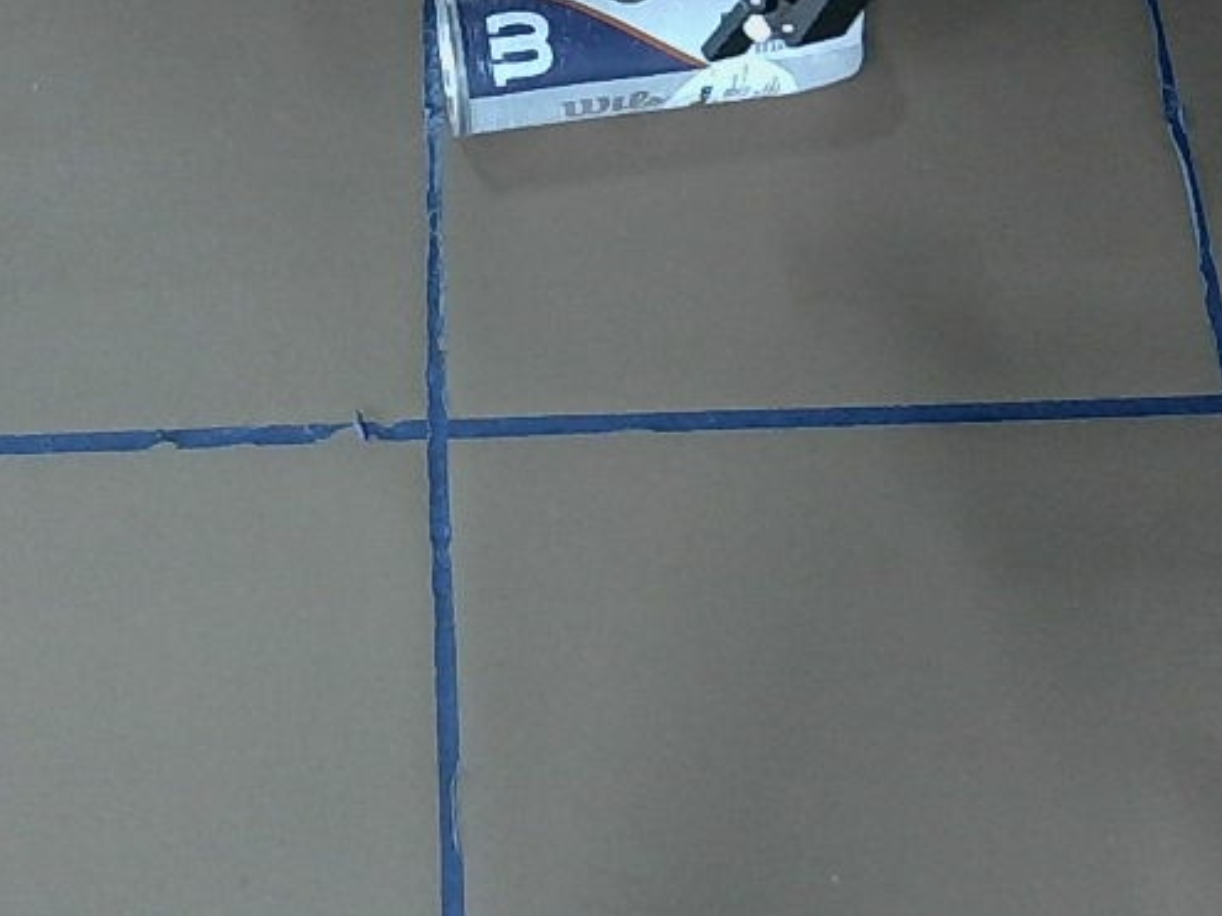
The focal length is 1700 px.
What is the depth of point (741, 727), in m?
0.781
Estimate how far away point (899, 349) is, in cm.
86.2
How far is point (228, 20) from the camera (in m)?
0.917
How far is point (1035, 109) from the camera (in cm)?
92.1
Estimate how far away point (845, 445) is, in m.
0.841
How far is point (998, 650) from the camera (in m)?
0.803
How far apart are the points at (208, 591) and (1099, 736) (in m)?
0.419
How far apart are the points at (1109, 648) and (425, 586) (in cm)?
32.5
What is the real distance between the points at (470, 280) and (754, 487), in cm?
17.5
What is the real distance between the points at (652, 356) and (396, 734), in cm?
22.0
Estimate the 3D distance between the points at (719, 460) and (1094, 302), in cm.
21.8
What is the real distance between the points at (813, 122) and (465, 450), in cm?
26.2
